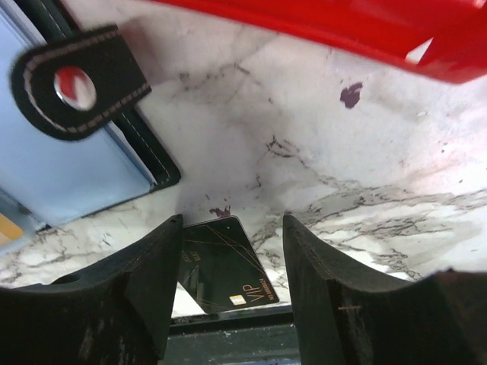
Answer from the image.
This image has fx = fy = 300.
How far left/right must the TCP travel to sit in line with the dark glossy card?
left 0.8cm
